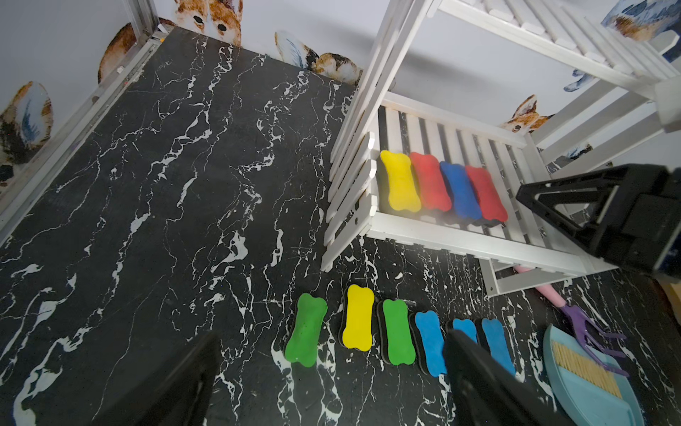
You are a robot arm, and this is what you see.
Quick check: fingertips to the yellow eraser @ (x=403, y=197), along the approach axis, how far? Answer in mm. Digits only. 156
Should the end effector go left or right so it's aligned with the yellow eraser @ (x=403, y=197)? right
Estimate how far the red eraser @ (x=433, y=194) sits to the left or right of the gripper tips. Answer in mm. 106 to the right
Do you know how far the fingertips are from the green-topped eraser @ (x=301, y=347)? Answer in mm. Digits only. 206
